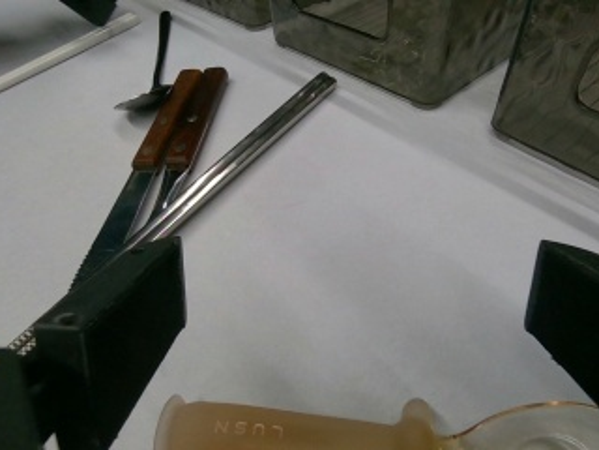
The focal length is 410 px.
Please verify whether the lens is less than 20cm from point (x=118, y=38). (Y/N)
N.
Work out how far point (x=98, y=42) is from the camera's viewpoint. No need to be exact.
About 35cm.
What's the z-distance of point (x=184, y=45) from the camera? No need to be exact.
About 33cm.
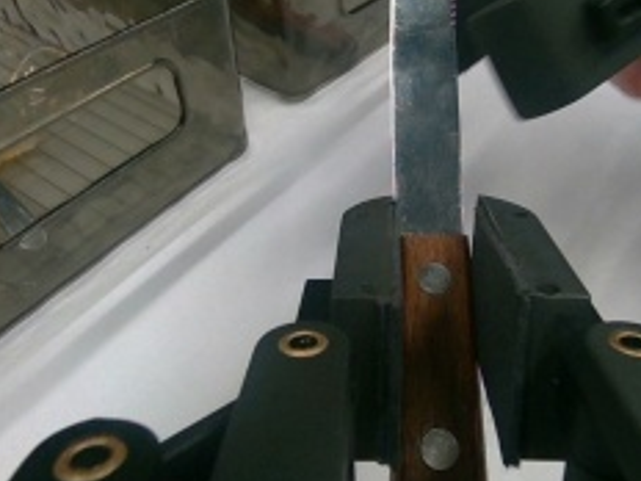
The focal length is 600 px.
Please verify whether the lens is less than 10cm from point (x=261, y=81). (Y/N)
N.
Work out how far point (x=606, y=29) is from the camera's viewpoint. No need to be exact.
About 10cm.
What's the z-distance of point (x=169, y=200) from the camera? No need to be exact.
About 24cm.
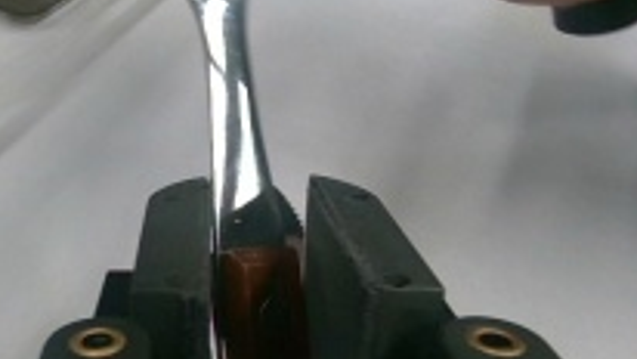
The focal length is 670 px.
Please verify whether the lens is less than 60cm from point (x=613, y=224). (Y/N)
Y.
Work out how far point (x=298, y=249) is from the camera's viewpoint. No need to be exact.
About 10cm.
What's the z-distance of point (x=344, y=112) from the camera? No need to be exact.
About 26cm.
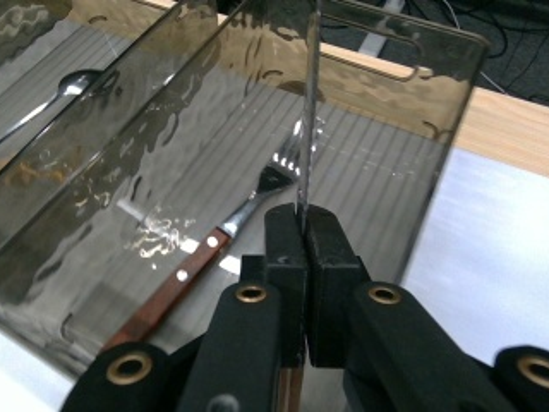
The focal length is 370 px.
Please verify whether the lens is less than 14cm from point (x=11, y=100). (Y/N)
N.
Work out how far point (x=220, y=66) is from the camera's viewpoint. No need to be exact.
About 25cm.
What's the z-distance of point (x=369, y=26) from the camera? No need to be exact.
About 25cm.
